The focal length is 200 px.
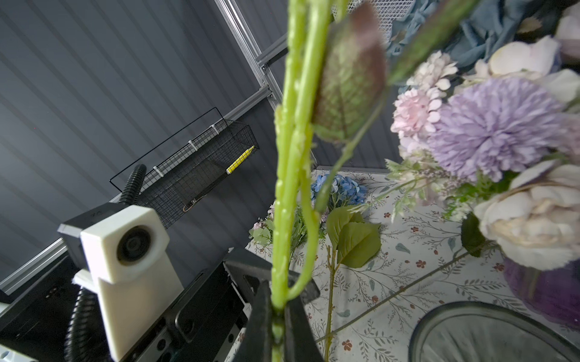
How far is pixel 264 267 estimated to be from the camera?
155 millimetres

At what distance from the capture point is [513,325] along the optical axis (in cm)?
14.2

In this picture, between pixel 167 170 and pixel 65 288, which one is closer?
pixel 65 288

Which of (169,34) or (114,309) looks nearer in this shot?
(114,309)

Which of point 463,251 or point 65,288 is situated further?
point 463,251

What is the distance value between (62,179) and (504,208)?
786 millimetres

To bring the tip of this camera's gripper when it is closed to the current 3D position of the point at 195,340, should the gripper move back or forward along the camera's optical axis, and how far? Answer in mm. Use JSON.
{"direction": "forward", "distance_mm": 48}

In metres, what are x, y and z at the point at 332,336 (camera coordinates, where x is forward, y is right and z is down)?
(0.382, 0.101, 0.283)

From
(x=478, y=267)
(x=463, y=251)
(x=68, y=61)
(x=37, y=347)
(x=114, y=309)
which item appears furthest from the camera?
(x=68, y=61)

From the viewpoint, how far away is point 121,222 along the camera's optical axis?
0.362 ft

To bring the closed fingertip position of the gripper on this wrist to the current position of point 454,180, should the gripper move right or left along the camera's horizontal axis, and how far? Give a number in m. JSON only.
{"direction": "right", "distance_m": 0.134}

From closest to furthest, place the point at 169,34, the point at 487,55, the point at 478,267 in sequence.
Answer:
the point at 487,55, the point at 478,267, the point at 169,34

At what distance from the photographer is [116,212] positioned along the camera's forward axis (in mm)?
120

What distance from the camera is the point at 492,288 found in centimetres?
31.9

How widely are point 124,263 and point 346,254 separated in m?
0.453

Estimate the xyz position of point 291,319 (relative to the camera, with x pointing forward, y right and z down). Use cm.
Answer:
(6.9, 0.4, 4.6)

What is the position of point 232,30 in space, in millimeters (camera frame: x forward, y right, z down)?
(712, -164, -478)

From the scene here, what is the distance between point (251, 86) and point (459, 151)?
741mm

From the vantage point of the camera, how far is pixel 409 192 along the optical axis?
0.658ft

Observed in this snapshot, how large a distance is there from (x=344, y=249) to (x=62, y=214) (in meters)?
0.706

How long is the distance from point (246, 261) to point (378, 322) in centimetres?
33.6

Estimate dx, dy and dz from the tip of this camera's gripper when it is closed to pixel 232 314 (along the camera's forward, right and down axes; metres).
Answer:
(0.079, -0.039, 0.060)

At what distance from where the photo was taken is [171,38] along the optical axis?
616mm

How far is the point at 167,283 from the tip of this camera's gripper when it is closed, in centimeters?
9.8

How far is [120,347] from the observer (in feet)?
0.396

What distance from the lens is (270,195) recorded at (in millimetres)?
860

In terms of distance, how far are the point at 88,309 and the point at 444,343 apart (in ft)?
0.858
